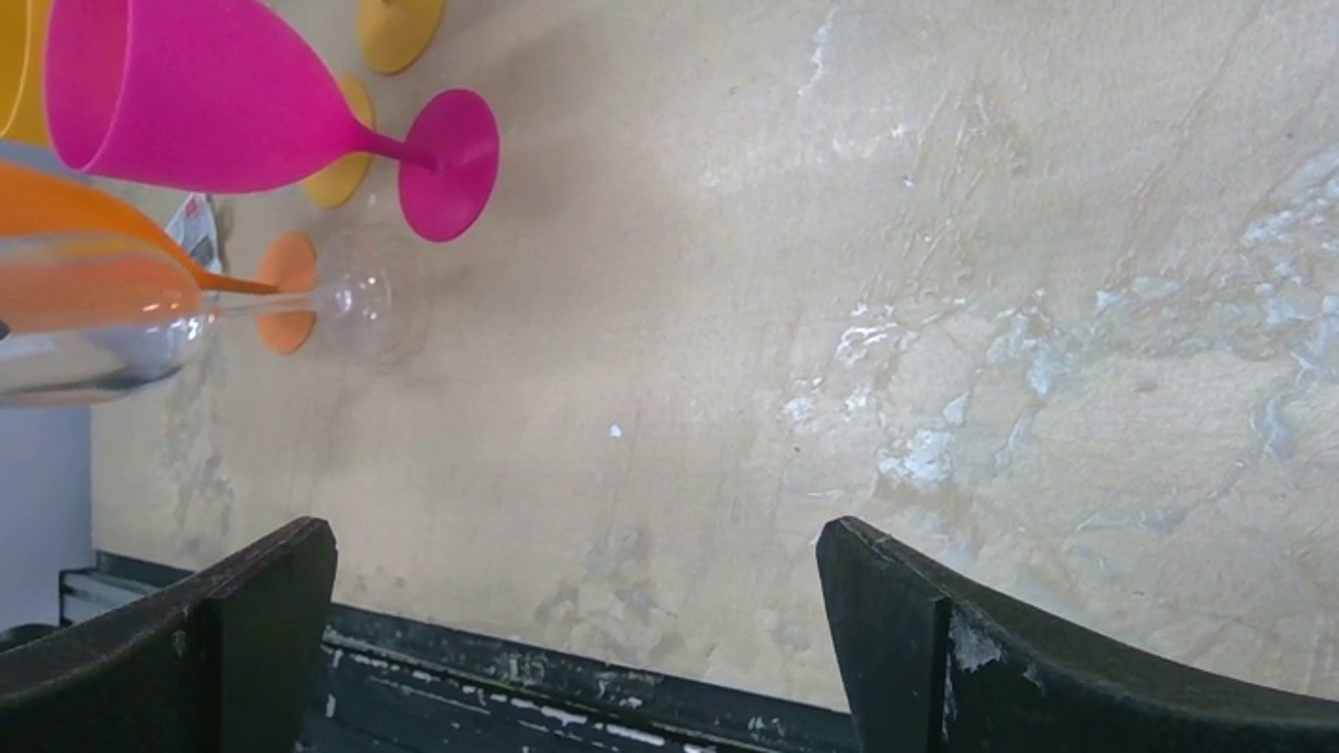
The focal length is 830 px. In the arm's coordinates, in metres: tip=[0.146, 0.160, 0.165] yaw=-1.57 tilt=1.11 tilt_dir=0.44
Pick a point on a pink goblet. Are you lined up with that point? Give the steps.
Pink goblet: at (198, 105)
Where the gripper would land, going straight down: (892, 514)
Error right in the image ≈ -0.183 m
Error up in the image ≈ 0.141 m
Image right, in the arm's axes = (cos(yaw), sin(yaw)) = (cos(-1.57), sin(-1.57)) = (0.001, -1.000)
Image up, in the arm's axes = (-sin(yaw), cos(yaw)) = (1.000, 0.001)
Move = error right × image right + error up × image up = -0.183 × (0.001, -1.000) + 0.141 × (1.000, 0.001) = (0.141, 0.183) m
New position = tip + move = (0.146, 0.160) + (0.141, 0.183) = (0.287, 0.343) m
Distance to move = √(0.141² + 0.183²) = 0.231 m
Lined up (within 0.02 m)? 0.231 ≥ 0.02, so no
